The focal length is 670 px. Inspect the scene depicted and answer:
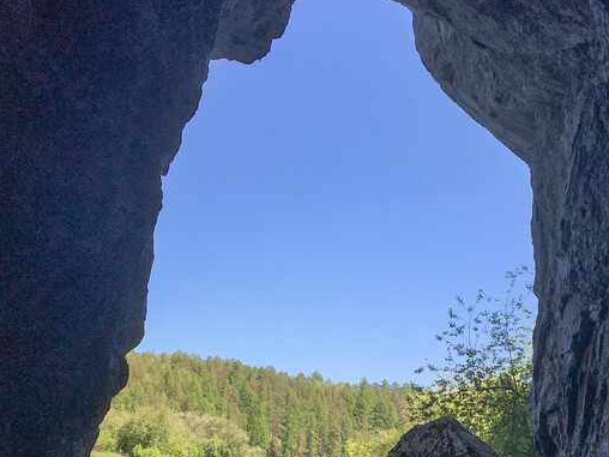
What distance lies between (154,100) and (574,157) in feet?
24.0

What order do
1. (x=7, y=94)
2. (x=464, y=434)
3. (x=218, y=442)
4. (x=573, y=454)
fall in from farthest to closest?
(x=218, y=442), (x=464, y=434), (x=573, y=454), (x=7, y=94)

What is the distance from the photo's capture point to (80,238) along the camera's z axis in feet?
30.8

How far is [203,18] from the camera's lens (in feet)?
38.5

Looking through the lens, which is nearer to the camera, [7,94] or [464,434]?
[7,94]

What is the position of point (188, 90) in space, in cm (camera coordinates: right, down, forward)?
(-195, -230, 1171)

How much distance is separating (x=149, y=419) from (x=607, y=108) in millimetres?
57950

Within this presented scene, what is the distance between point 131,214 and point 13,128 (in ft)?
7.99

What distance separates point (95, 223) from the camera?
9684 mm

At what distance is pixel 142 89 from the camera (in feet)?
34.1

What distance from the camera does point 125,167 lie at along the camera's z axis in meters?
10.2

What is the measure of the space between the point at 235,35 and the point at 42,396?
37.0 ft

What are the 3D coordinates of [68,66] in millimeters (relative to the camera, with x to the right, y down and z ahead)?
(-3051, -2076, 9077)

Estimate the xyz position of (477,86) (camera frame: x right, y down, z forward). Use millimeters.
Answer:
(4169, -3363, 16416)

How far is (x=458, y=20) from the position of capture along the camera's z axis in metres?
13.9

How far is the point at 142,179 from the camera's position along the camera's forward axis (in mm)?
10610

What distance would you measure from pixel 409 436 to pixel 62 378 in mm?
14174

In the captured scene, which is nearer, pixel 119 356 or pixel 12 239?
pixel 12 239

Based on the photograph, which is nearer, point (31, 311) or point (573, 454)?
point (31, 311)

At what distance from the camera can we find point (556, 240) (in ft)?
47.3

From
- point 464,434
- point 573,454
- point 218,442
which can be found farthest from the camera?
point 218,442

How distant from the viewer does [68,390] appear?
9320mm

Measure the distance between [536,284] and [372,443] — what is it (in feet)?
167
